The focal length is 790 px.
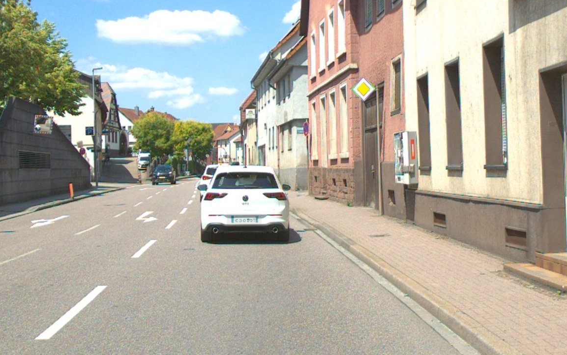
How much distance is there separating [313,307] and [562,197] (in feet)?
10.7

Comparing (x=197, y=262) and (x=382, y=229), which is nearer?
(x=197, y=262)

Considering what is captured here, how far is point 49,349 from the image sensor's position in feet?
22.0

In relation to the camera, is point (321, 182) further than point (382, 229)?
Yes

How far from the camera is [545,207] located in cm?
931

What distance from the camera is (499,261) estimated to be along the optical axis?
34.8 feet

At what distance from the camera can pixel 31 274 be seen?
1118 cm

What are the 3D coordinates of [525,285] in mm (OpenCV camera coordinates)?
(2685, 1139, 8759)

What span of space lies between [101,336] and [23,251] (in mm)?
8305

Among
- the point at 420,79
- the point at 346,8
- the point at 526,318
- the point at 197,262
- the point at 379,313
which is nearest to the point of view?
the point at 526,318

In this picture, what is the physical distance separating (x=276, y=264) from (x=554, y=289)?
4.86 meters

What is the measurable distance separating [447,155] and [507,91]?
10.3ft

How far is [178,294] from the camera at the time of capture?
30.9 feet

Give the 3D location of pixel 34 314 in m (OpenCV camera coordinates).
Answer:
(-2.55, 1.34, 8.27)

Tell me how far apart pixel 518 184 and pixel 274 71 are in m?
38.7

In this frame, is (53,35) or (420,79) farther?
(53,35)

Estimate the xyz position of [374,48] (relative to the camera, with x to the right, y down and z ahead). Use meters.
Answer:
(2.52, -3.37, 21.76)

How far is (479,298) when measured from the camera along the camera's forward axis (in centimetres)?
818

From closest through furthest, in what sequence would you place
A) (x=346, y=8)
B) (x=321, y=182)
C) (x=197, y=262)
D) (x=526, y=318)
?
(x=526, y=318), (x=197, y=262), (x=346, y=8), (x=321, y=182)

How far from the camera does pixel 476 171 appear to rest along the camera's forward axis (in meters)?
12.0

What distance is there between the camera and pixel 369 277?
1079cm

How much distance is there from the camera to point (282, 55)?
4520cm

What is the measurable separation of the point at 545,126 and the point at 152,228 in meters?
12.0
